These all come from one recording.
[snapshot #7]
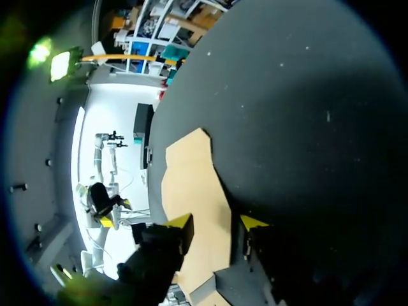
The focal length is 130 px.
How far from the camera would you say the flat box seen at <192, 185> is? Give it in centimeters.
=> About 17.4 centimetres.
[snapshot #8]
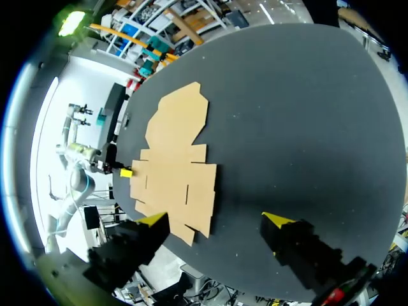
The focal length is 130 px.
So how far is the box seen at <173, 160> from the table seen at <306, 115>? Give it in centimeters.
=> About 30.4 centimetres.
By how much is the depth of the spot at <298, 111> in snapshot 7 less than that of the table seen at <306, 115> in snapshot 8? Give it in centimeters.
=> 10.5 centimetres.
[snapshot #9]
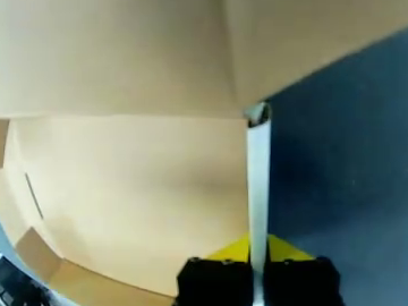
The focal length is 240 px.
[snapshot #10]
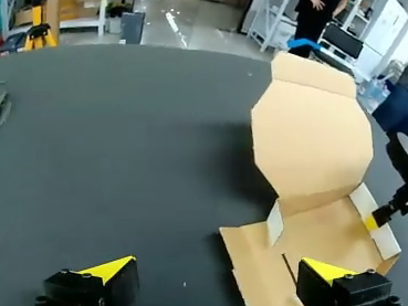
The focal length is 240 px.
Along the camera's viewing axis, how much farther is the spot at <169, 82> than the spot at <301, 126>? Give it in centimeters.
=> About 15.8 centimetres.
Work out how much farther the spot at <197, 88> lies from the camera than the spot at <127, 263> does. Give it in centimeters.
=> About 32.4 centimetres.
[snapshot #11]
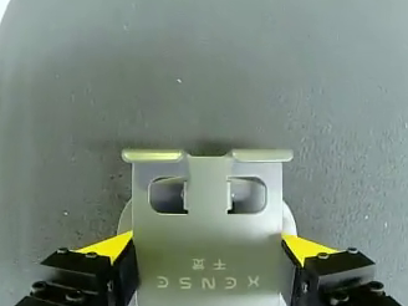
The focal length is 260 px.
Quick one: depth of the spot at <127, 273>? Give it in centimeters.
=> About 8.8 centimetres.
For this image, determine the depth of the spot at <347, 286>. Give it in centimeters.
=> About 6.4 centimetres.
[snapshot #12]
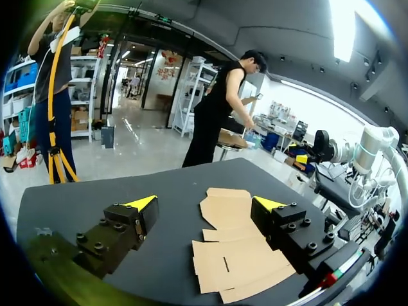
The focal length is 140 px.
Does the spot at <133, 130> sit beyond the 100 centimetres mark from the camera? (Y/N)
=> Y.
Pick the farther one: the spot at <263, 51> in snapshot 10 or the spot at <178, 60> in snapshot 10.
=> The spot at <263, 51> in snapshot 10.
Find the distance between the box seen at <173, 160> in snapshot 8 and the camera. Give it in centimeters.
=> About 32.4 centimetres.
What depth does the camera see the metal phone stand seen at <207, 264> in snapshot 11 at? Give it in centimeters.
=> About 9.6 centimetres.
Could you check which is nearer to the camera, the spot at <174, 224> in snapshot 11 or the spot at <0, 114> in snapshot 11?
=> The spot at <174, 224> in snapshot 11.
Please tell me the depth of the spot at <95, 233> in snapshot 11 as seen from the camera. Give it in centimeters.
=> About 11.4 centimetres.
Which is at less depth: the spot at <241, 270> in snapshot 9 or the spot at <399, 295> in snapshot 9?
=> The spot at <241, 270> in snapshot 9.
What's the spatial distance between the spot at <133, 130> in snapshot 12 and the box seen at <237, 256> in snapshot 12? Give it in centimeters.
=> About 303.2 centimetres.
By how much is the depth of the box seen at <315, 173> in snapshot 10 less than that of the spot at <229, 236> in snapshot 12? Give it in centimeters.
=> 4.2 centimetres.
